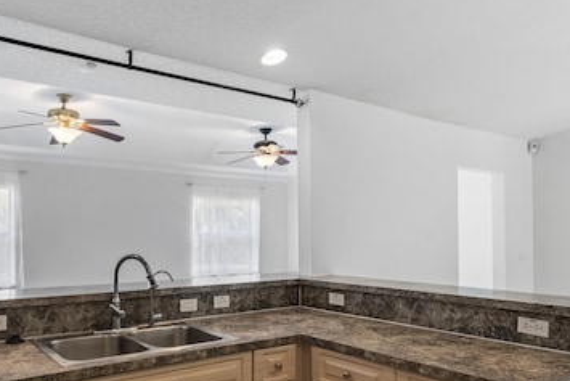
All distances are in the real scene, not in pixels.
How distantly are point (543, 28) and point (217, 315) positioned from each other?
94.9 inches

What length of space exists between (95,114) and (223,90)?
1.78 m

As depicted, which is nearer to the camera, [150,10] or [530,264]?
[150,10]

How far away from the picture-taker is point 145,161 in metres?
5.64

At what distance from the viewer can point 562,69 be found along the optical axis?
368cm

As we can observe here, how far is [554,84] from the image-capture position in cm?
394

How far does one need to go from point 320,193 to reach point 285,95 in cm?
73

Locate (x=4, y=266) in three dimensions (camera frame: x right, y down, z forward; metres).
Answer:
(-3.01, 0.80, 4.53)

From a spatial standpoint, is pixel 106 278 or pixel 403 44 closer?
pixel 403 44

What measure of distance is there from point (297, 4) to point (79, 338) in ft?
6.06

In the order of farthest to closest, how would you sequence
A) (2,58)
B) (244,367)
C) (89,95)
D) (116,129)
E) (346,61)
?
(116,129), (89,95), (346,61), (2,58), (244,367)

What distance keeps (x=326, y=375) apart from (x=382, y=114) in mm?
2324

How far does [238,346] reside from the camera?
1964mm

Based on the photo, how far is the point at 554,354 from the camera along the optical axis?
2.00 metres

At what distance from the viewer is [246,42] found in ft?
8.51

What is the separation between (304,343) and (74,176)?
3958 mm

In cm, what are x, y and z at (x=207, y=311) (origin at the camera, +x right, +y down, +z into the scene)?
(-43, 67, 252)

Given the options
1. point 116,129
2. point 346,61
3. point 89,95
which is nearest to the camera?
point 346,61

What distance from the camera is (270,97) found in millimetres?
3298

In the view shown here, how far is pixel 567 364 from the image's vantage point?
1855 millimetres

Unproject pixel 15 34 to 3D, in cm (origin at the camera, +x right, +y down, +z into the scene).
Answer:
(-135, -78, 222)

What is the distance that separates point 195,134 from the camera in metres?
5.15
